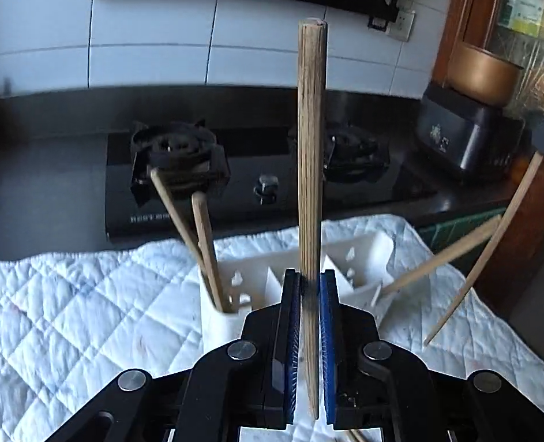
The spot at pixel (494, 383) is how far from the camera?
6.1 centimetres
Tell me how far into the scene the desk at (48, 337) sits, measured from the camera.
34.1 centimetres
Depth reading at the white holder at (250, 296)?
32.7 centimetres
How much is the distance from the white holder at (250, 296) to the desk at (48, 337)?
25.3 centimetres
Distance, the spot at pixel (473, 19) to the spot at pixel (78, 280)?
137.5 centimetres
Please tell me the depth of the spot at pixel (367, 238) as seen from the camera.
36.0 centimetres
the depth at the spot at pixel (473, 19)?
97.6 centimetres
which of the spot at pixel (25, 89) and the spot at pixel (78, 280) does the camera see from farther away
The spot at pixel (25, 89)
